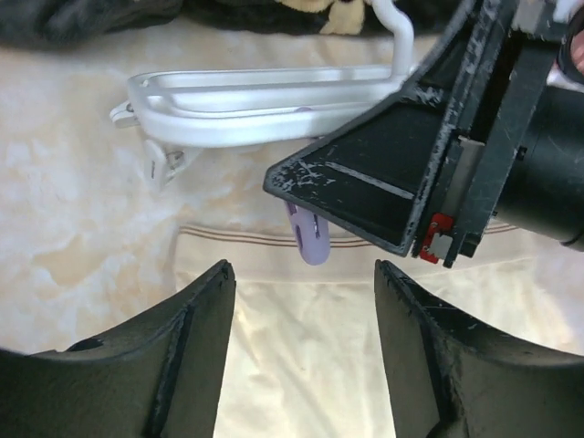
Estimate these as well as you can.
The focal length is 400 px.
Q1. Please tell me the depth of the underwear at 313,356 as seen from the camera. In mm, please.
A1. About 271 mm

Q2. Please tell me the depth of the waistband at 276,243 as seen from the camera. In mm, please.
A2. About 288 mm

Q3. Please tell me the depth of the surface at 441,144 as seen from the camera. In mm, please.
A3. About 141 mm

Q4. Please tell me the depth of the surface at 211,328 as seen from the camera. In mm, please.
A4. About 110 mm

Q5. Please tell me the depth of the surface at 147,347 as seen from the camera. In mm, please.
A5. About 72 mm

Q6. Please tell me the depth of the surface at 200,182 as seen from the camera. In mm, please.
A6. About 287 mm

